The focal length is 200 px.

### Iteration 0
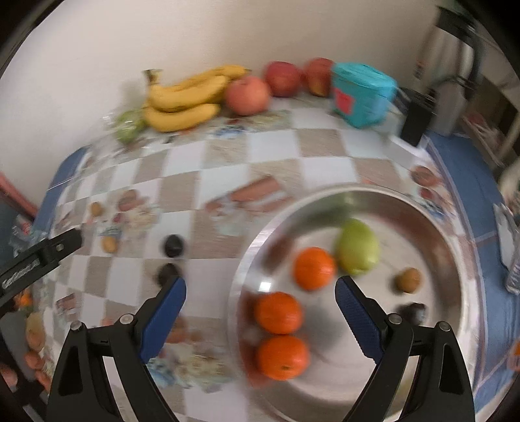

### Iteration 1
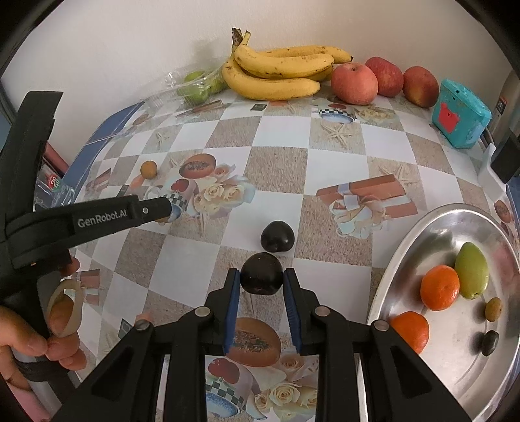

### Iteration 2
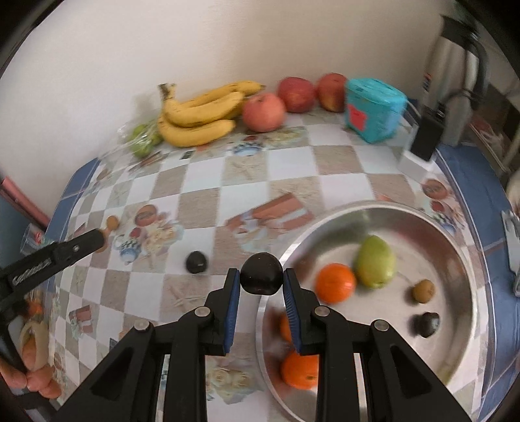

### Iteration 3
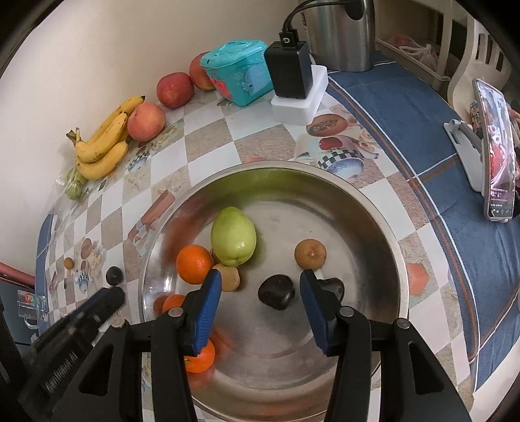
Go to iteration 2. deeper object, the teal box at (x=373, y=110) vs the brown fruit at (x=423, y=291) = the teal box
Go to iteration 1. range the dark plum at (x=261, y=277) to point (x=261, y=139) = 0.170 m
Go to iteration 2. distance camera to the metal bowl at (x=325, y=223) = 0.179 m
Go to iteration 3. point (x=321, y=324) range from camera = 0.074 m
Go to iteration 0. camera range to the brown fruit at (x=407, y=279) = 0.138 m
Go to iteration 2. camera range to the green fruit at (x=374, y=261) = 0.149 m
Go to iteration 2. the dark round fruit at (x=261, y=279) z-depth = 0.116 m
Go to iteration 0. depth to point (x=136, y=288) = 0.198 m
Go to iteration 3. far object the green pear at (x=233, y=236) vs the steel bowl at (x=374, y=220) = the green pear
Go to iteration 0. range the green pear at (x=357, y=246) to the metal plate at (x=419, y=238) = 0.087 m
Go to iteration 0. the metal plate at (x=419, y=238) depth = 0.156 m
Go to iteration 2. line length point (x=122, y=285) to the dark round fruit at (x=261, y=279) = 0.234 m
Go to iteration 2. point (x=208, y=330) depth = 0.070 m
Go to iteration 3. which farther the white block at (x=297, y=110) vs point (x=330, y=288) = the white block at (x=297, y=110)
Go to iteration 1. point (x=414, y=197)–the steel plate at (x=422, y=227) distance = 0.061 m
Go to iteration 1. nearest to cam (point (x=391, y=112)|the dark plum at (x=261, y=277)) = the dark plum at (x=261, y=277)
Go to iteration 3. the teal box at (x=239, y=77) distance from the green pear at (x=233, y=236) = 0.204 m
